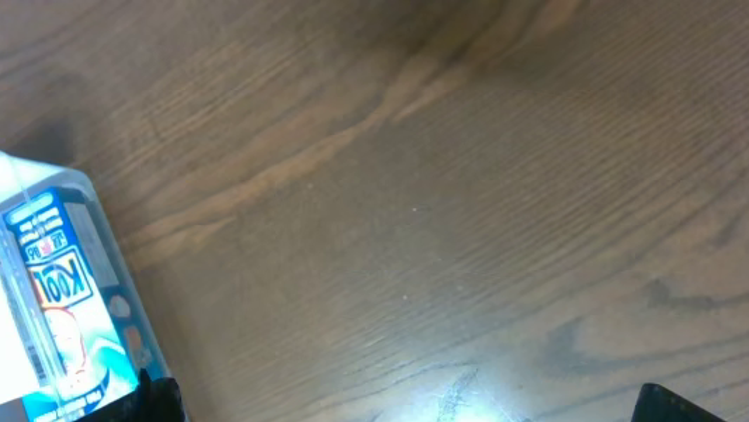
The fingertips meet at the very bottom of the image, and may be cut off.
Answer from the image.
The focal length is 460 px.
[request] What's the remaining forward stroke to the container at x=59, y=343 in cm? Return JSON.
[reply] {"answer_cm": 20.6}
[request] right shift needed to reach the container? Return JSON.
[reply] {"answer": false}
